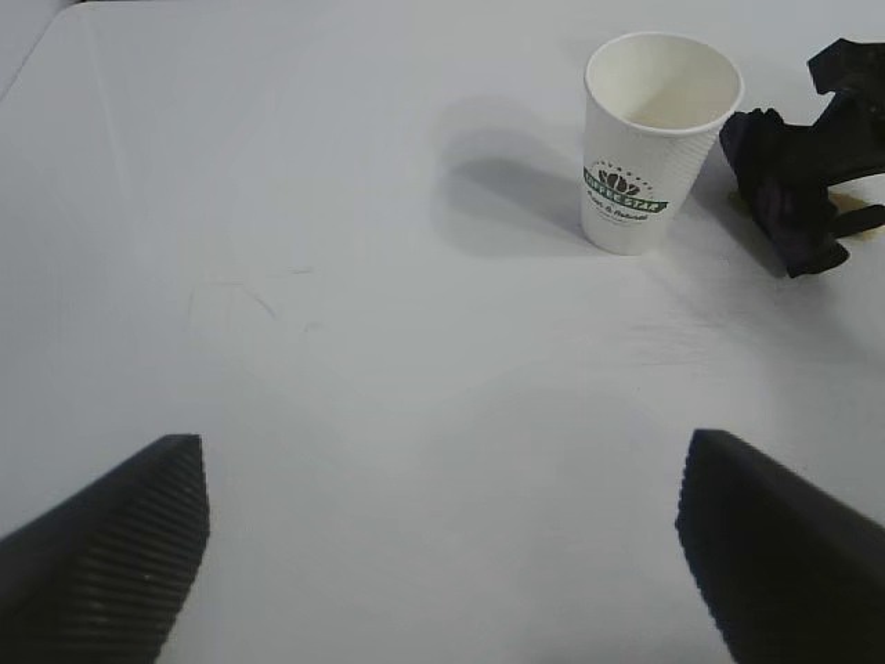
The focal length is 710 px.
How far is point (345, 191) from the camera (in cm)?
52.2
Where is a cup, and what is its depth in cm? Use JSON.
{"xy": [661, 90], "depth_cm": 45.1}
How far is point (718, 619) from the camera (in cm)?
11.1
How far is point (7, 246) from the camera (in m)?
0.50
